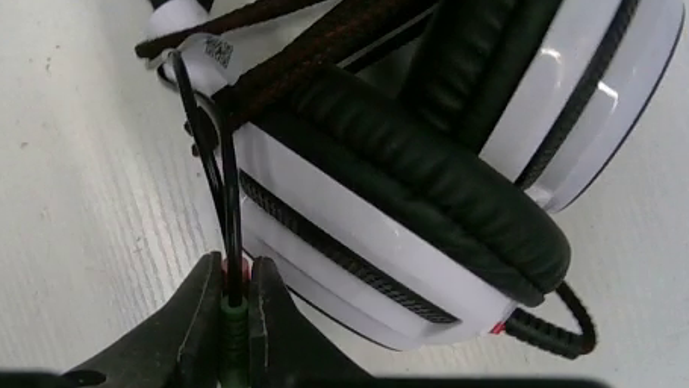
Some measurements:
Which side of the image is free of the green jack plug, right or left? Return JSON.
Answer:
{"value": "right"}
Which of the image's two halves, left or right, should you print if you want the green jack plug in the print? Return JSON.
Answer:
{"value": "left"}
